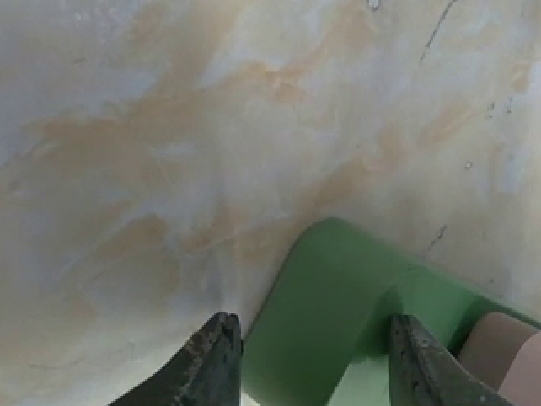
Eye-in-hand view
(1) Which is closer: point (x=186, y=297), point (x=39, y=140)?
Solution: Point (x=39, y=140)
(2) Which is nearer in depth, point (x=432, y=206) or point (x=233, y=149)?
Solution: Point (x=233, y=149)
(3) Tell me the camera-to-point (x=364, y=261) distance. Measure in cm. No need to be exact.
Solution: 15 cm
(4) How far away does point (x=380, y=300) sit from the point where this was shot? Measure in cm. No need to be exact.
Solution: 14 cm
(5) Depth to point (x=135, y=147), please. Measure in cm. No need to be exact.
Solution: 13 cm
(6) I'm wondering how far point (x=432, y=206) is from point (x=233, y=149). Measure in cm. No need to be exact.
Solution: 6 cm
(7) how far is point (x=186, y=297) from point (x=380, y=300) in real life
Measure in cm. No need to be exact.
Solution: 4 cm
